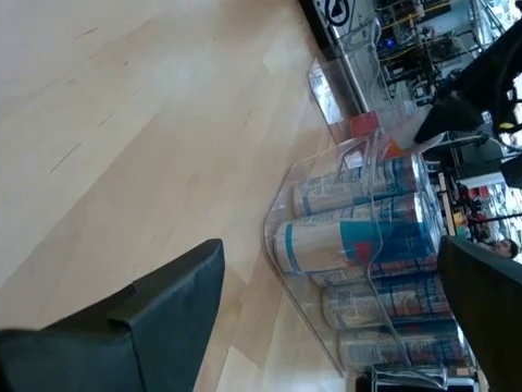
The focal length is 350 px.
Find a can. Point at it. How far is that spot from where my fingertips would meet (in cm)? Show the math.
Where the fingertips would meet: at (330, 254), depth ≈ 10.9 cm
Can: at (335, 191), depth ≈ 34.3 cm
Forward = object depth - fingertip depth = 34.3 - 10.9 = 23.4 cm
Right of the fingertips ≈ 2.8 cm
Down from the fingertips ≈ -2.1 cm
Total distance = sqrt(forward^2 + right^2 + down^2) = sqrt(23.4^2 + 2.8^2 + (-2.1)^2) = 23.7 cm
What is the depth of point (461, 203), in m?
3.397
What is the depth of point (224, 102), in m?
0.315
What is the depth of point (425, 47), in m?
3.713
